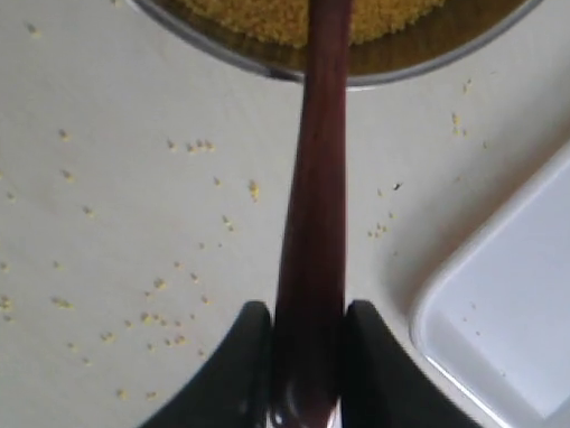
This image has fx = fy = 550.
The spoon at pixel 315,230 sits 11 cm from the camera.
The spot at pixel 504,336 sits 28 cm from the camera.
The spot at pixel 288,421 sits 11 cm from the camera.
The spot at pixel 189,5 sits 12 cm from the camera.
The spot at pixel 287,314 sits 11 cm from the camera.
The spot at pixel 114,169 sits 18 cm from the camera.
